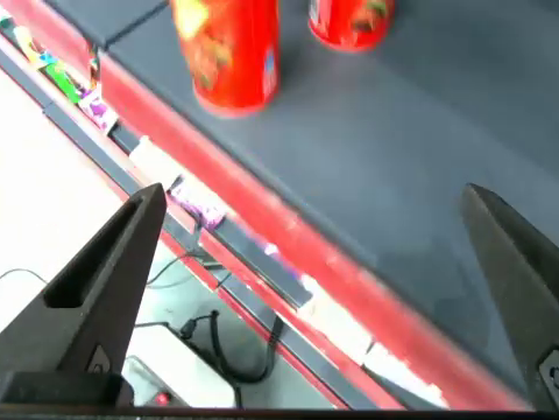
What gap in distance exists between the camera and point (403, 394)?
583 mm

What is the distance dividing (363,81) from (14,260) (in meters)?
1.276

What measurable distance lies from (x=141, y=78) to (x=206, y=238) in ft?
1.404

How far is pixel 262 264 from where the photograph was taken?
666 millimetres

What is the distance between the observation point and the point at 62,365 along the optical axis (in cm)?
6.7

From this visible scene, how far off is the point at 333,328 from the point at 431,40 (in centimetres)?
45.1

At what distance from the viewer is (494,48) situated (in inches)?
12.41

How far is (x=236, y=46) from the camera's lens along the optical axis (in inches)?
8.93

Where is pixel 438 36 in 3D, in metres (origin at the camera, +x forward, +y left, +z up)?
(0.322, -0.135, 0.146)

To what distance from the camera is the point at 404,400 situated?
582 mm

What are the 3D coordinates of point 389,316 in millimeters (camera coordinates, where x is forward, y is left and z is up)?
(230, -67, -65)

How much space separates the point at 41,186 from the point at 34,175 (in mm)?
51

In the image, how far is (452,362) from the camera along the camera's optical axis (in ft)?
0.712

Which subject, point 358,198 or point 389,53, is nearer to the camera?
point 358,198

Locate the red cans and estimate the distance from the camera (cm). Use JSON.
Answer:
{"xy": [227, 53], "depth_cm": 22.9}

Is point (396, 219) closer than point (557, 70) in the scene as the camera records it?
Yes

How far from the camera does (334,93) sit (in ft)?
0.973
